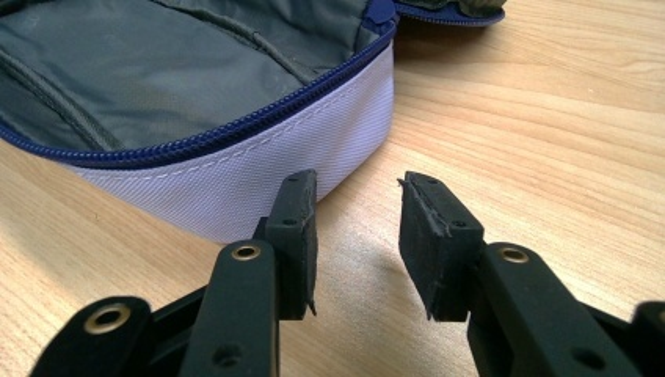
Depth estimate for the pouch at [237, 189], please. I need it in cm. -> 9.1 cm
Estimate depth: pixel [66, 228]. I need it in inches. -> 5.0 in
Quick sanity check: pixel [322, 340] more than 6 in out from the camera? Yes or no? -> No
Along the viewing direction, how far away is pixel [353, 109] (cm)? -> 9.9 cm
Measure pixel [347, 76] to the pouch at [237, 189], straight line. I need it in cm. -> 4.2 cm
